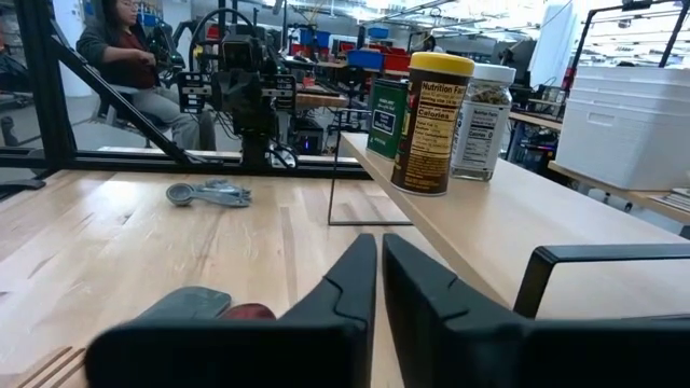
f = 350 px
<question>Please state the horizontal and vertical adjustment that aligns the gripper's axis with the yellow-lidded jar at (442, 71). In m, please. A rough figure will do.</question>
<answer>The alignment correction needed for the yellow-lidded jar at (442, 71) in the end effector's frame is 0.06 m to the right and 0.05 m up.</answer>
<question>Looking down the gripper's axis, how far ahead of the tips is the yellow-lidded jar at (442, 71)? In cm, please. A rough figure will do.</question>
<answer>17 cm.</answer>
